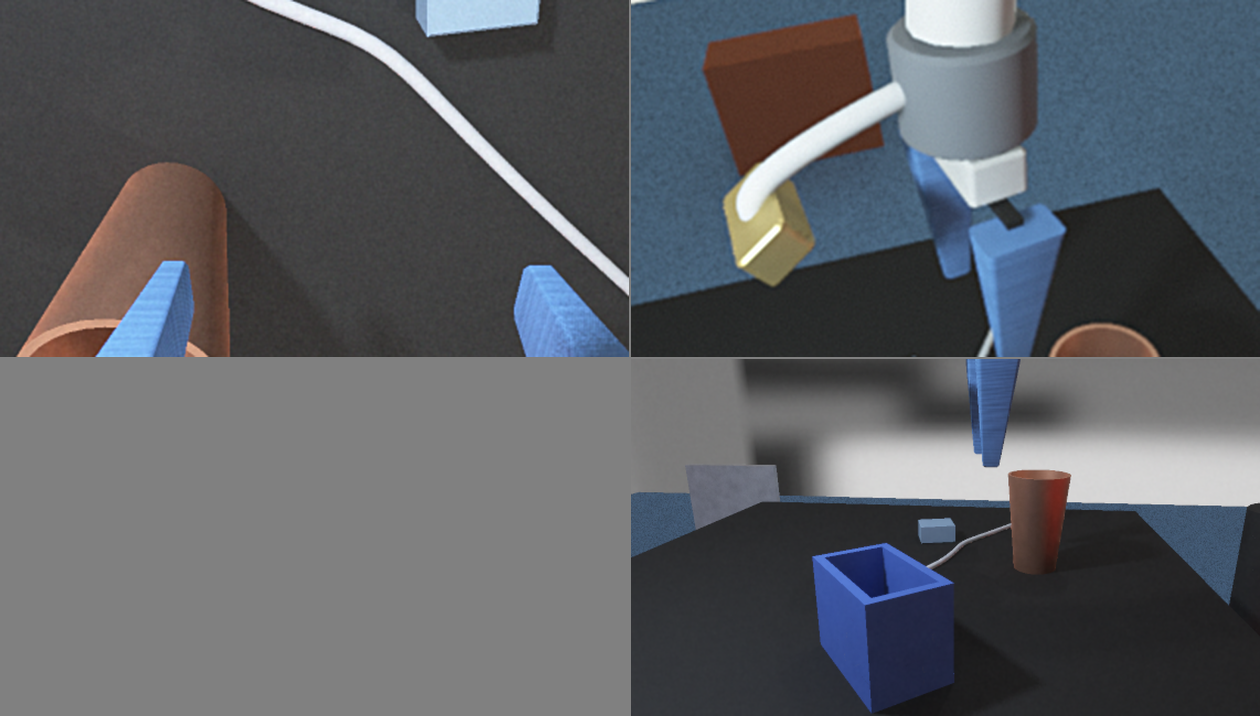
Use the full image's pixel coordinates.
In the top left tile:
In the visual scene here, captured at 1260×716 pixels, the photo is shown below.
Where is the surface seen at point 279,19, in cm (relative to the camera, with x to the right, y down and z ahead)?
(-1.3, -5.9, 24.0)

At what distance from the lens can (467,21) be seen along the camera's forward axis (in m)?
0.22

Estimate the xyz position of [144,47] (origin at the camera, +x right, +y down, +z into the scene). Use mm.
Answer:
(-65, -50, 243)

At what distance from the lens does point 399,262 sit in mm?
301

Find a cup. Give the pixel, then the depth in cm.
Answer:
(109, 285), 18.6 cm

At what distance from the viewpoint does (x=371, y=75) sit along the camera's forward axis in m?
0.25

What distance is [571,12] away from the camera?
243mm

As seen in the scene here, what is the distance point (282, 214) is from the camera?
284 mm

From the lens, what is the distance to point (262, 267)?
299 mm

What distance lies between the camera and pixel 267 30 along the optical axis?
0.792 ft

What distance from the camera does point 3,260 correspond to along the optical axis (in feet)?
0.95
